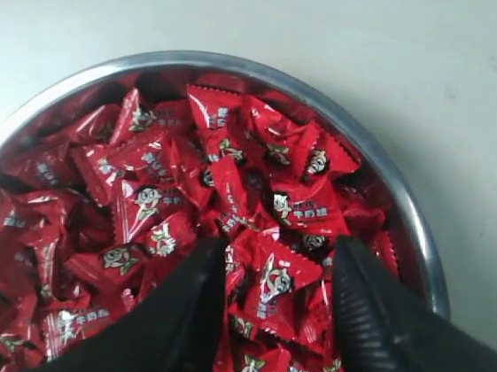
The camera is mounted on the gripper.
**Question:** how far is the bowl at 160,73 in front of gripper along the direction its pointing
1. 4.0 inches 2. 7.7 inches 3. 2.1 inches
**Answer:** 1.

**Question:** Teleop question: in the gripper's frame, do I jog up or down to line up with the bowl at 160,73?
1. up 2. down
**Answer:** 1.

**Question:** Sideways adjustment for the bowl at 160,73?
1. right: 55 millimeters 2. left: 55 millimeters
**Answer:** 2.

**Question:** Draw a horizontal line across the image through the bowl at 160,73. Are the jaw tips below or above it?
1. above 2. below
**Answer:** 2.

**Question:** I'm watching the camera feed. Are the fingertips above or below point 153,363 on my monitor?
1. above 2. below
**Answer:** 1.

